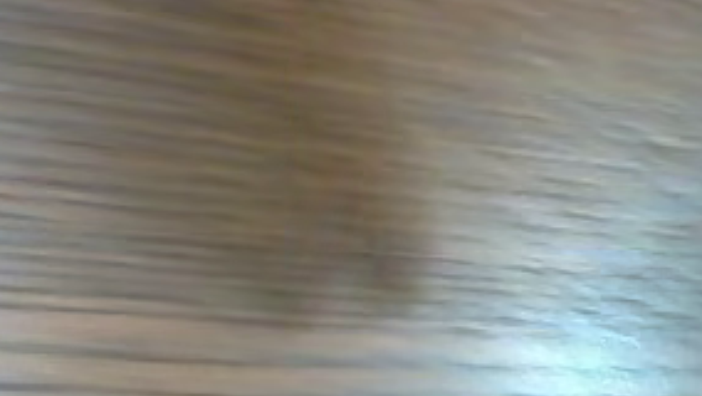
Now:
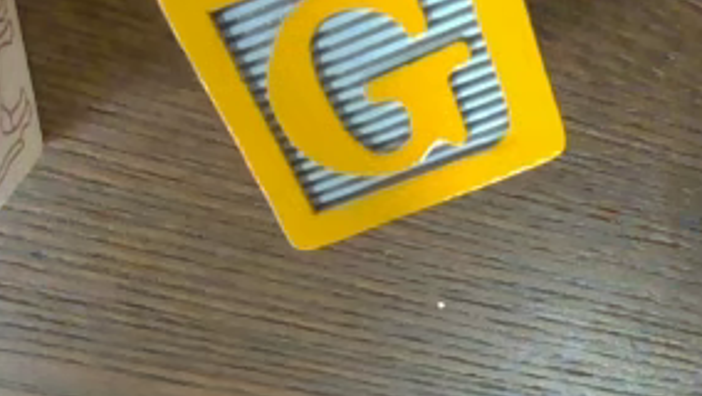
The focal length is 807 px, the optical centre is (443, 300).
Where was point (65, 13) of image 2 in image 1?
out of view
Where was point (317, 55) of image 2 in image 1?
out of view
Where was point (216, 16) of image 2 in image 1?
out of view
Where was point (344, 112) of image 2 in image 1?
out of view
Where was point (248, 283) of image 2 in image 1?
out of view
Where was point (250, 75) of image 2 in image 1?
out of view
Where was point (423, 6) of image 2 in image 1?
out of view
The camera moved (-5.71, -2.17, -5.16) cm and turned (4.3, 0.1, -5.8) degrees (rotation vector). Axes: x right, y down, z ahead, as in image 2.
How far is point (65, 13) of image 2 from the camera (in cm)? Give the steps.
In image 1: out of view, so can't triangulate
Estimated depth: about 9.9 cm
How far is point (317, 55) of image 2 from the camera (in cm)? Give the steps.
In image 1: out of view, so can't triangulate
Estimated depth: about 7.4 cm
